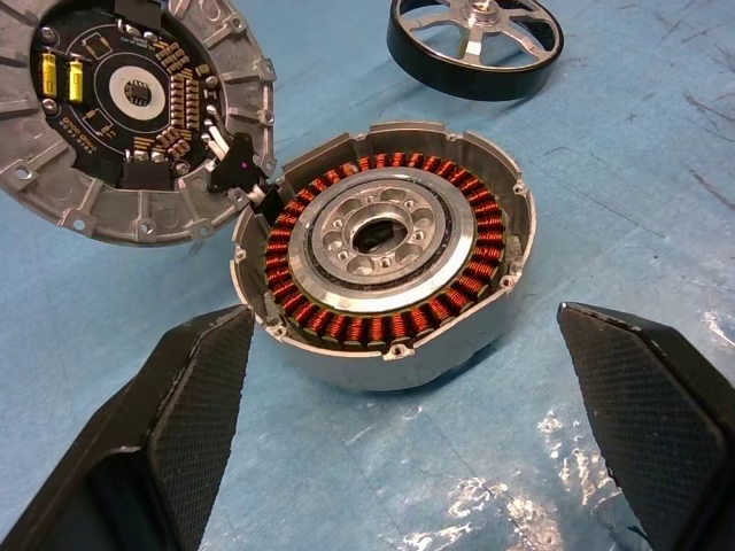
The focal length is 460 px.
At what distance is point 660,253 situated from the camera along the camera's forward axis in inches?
6.03

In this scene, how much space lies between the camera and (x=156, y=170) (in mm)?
141

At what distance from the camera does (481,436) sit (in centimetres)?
13.0

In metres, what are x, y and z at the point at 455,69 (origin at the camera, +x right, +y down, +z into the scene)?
(0.039, -0.091, 0.196)

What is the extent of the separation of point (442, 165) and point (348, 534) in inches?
4.70

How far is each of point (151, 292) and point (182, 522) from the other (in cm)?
14.0

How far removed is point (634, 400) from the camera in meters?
0.076

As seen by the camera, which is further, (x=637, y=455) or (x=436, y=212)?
(x=436, y=212)

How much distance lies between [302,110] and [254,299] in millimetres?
141

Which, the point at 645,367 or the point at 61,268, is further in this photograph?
the point at 61,268

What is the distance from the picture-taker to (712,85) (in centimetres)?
19.5

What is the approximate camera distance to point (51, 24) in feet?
0.405

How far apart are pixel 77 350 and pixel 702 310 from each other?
0.734 ft

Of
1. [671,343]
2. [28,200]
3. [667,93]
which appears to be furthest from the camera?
[667,93]

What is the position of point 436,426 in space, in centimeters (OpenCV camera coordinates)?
(2.1, 4.4, 13.5)

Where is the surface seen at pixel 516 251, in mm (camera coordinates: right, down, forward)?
(48, -9, 144)

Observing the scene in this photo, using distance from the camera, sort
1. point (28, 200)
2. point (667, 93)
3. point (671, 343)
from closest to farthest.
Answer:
1. point (671, 343)
2. point (28, 200)
3. point (667, 93)

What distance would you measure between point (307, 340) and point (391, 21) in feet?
0.530

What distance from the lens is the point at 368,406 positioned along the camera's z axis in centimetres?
14.2

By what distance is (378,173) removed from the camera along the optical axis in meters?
0.162

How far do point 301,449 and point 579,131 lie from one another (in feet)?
0.563

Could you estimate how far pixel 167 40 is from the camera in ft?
0.468

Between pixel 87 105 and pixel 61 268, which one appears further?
pixel 61 268
